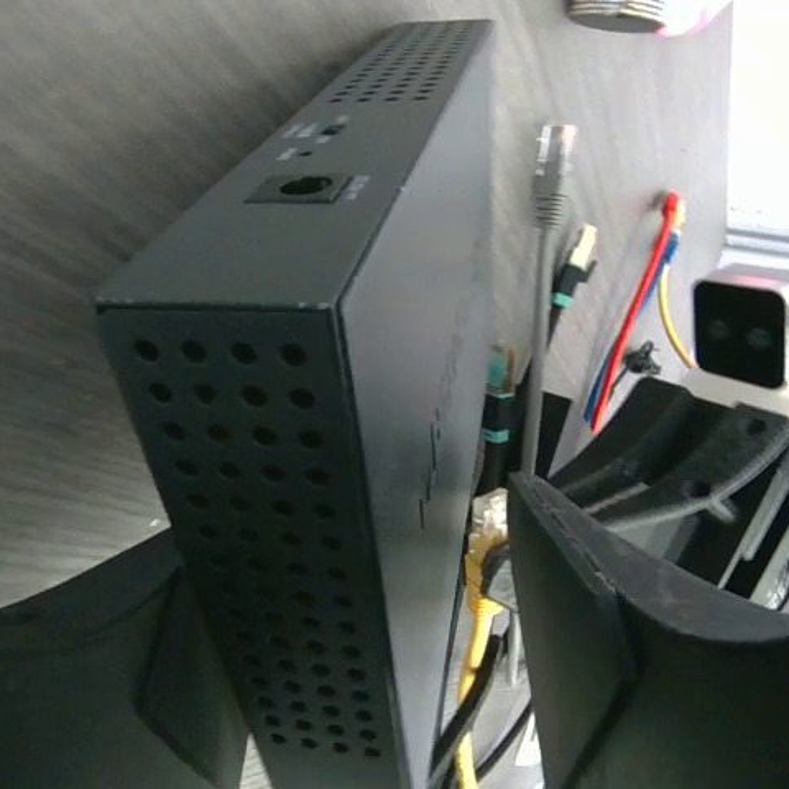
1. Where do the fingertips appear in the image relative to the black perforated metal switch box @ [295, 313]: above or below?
below
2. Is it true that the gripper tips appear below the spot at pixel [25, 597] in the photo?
no
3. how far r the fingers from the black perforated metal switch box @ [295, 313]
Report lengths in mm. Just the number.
87
